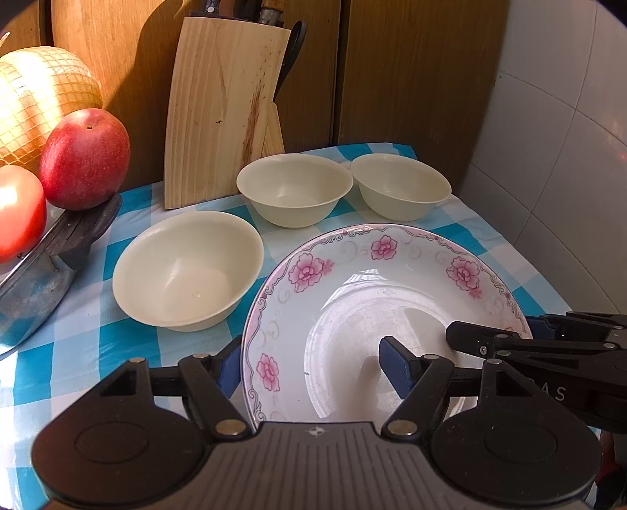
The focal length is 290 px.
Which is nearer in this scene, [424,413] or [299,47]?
[424,413]

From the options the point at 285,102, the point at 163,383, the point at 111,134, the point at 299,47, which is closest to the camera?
the point at 163,383

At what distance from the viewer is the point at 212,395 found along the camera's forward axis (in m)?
0.073

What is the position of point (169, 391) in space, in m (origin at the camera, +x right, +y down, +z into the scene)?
(-0.051, 0.041, 0.086)

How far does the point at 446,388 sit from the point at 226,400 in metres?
0.064

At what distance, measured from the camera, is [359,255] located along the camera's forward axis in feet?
0.603

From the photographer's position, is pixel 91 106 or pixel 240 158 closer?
pixel 91 106

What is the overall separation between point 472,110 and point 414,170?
32.2 centimetres

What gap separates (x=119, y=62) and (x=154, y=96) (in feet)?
0.221

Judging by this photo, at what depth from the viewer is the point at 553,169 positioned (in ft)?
1.286

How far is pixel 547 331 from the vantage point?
0.143 metres

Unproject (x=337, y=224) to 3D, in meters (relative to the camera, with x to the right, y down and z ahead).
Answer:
(0.022, -0.049, 0.298)

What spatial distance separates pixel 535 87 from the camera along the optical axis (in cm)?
35.4

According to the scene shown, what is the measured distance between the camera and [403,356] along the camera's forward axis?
0.115m

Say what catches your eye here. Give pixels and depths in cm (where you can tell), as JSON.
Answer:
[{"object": "apple", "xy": [84, 157], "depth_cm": 14.6}, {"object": "wooden knife block", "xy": [223, 106], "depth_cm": 25.0}, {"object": "tomato", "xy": [17, 212]}, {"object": "metal tray", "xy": [35, 286]}, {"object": "netted melon", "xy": [35, 102]}]

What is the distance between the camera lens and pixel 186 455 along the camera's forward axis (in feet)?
0.154

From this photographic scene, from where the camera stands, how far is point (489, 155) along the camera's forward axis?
1.745 feet

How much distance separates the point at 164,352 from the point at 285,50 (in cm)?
29.4
